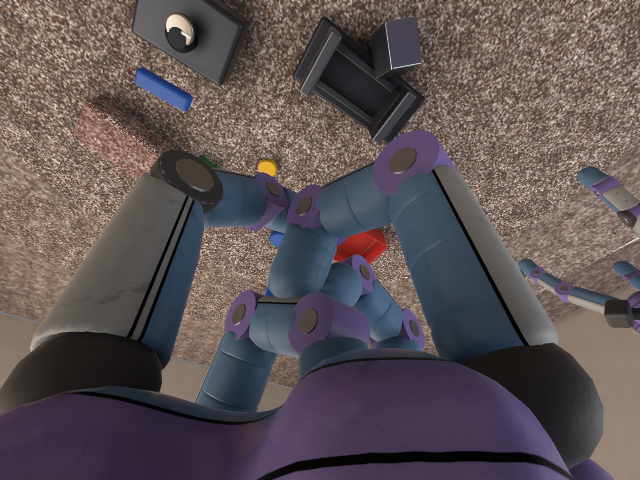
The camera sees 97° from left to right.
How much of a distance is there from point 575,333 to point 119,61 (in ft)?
9.928

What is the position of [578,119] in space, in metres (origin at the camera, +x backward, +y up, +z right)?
(-0.556, 0.235, 0.504)

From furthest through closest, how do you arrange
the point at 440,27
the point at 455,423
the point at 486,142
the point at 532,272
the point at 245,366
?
the point at 486,142 > the point at 440,27 > the point at 532,272 > the point at 245,366 > the point at 455,423

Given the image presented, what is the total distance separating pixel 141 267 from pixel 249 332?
59 millimetres

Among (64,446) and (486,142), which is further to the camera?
(486,142)

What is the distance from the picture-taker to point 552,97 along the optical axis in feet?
1.739

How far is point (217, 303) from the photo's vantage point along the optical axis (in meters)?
2.173

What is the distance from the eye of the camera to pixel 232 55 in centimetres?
43.9

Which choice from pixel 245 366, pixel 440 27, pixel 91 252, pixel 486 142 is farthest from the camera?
pixel 486 142

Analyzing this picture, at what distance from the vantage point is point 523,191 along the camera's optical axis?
65.9 cm

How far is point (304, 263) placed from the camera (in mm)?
103

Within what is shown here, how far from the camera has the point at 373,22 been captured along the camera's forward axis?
458mm

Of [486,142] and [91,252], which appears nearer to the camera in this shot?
[91,252]

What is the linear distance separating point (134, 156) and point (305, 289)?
59.0 centimetres

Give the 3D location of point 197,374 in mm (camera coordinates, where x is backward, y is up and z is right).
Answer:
(-2739, -1292, -1177)

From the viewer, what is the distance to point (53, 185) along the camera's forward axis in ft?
2.118

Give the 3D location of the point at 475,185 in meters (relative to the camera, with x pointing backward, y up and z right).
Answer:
(-0.648, 0.124, 0.354)

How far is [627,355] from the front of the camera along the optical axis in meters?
1.893

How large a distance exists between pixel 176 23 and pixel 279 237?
0.447 meters

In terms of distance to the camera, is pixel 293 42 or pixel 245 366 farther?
pixel 293 42

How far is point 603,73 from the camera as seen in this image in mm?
505

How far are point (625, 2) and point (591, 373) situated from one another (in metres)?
2.494

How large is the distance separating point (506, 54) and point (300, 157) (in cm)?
40.4
